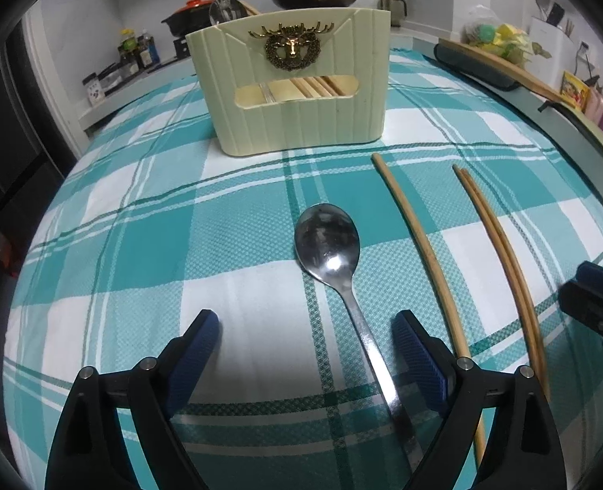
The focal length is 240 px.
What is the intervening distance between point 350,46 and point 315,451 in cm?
24.2

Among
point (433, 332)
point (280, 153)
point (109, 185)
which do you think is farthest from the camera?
point (109, 185)

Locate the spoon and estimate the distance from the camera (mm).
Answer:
[328, 246], 123 mm

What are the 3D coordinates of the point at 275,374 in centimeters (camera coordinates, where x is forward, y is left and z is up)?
(10.4, 1.2, -6.2)

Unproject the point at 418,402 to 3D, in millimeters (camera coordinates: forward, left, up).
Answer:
(88, -55, -74)

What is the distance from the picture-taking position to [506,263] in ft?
0.391

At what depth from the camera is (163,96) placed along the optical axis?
41.5cm

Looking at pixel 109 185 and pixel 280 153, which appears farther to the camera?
pixel 109 185

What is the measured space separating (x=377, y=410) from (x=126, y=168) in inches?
13.61

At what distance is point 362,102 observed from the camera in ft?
0.556

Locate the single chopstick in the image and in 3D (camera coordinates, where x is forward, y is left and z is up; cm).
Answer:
(429, 258), at (12.5, -7.3, -0.7)

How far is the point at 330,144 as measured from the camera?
204 mm

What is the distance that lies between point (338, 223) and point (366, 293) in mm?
40

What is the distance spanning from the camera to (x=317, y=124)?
186mm

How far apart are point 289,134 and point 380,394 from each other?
197mm

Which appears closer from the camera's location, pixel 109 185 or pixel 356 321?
pixel 356 321

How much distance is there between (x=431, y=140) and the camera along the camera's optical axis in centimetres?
20.2

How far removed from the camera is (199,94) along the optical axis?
363mm

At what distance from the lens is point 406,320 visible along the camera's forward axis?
0.100 meters
